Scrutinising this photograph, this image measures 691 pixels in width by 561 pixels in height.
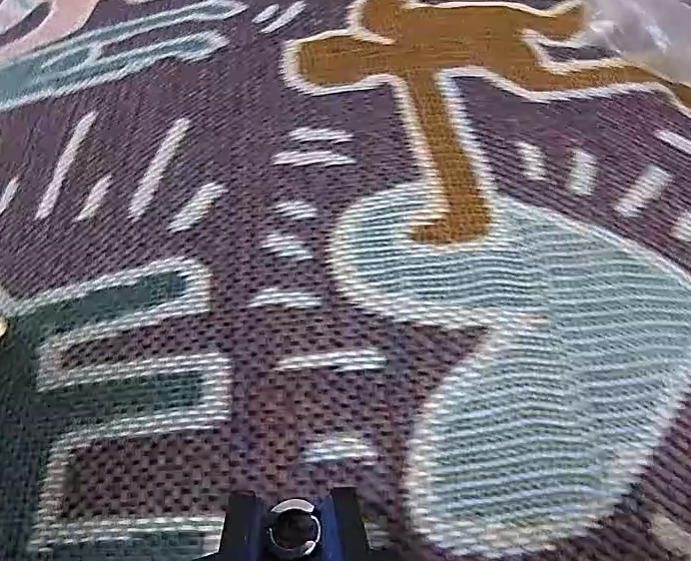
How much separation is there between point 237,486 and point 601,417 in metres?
0.087

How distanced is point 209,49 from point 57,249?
0.403 ft

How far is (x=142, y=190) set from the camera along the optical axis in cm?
19.9

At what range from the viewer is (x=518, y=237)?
174 millimetres

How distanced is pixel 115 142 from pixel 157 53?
68 millimetres

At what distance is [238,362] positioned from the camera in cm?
15.2

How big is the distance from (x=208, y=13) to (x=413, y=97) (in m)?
0.133

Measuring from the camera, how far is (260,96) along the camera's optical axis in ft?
0.756

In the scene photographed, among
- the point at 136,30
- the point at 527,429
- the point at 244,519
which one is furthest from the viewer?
the point at 136,30

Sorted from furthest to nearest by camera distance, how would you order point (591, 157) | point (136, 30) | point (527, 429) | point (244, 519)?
point (136, 30) > point (591, 157) > point (527, 429) > point (244, 519)

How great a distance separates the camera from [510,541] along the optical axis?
11.8 centimetres

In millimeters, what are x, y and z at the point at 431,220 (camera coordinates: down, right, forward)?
(-18, 25, 180)

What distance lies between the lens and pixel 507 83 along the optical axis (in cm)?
22.6

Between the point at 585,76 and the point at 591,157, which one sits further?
the point at 585,76

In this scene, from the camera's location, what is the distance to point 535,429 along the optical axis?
0.443 feet

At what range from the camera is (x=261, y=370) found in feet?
0.493

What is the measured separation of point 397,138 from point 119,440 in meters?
0.132

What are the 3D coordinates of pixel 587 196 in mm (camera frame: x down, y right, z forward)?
(-28, 77, 184)

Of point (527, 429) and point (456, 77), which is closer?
point (527, 429)

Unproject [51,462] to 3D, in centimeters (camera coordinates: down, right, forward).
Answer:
(4.4, -7.3, 13.6)

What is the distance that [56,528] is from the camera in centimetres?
12.4

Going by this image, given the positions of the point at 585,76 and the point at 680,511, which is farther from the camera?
the point at 585,76

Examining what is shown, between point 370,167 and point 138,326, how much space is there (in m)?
0.089
